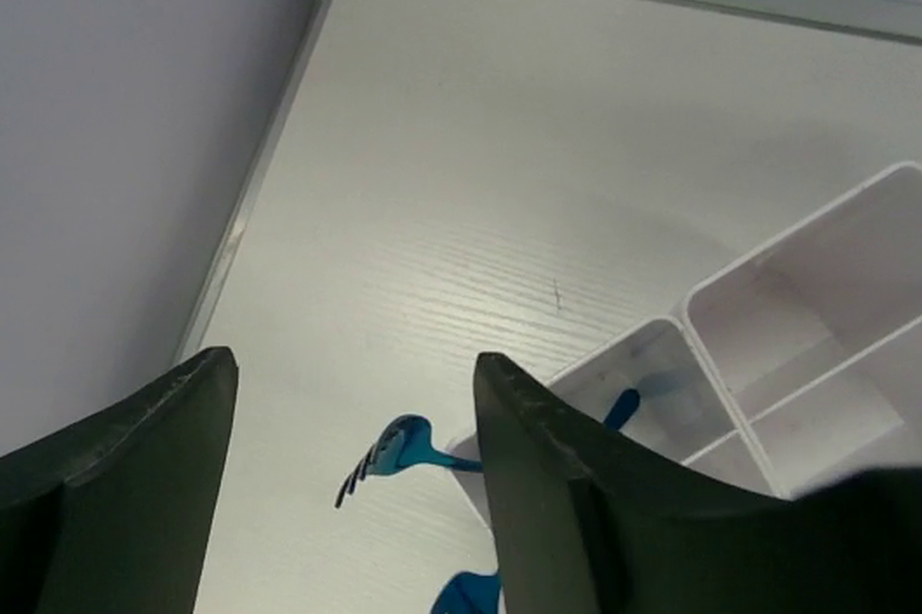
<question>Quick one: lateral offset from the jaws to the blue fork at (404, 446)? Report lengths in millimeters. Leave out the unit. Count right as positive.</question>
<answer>14</answer>
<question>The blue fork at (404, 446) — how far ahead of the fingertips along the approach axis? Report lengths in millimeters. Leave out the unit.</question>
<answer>19</answer>
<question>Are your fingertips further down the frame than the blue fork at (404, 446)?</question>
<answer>no</answer>
